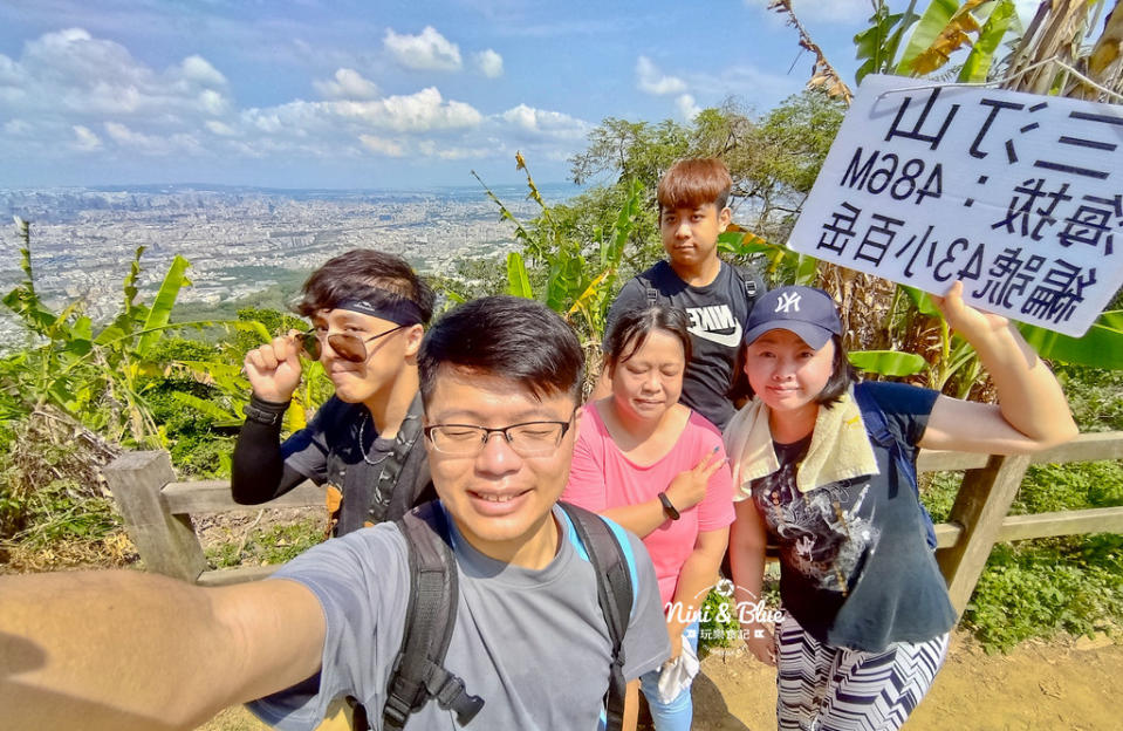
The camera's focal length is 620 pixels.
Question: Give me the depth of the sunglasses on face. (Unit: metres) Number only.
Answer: 1.044

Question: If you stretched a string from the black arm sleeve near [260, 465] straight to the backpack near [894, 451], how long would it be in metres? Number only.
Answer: 1.108

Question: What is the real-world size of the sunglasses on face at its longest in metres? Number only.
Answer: 0.184

